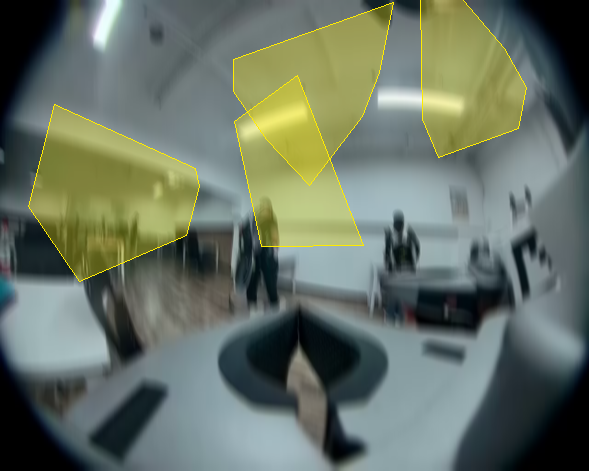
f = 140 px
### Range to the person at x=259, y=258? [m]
1.76m

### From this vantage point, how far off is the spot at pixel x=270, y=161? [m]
3.45m

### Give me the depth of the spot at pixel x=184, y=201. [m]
5.43m

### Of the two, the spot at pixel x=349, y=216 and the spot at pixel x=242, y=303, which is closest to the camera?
the spot at pixel x=242, y=303

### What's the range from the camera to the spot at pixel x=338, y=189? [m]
2.85m

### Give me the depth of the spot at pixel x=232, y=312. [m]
1.73m

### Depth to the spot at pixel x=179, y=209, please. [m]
5.60m

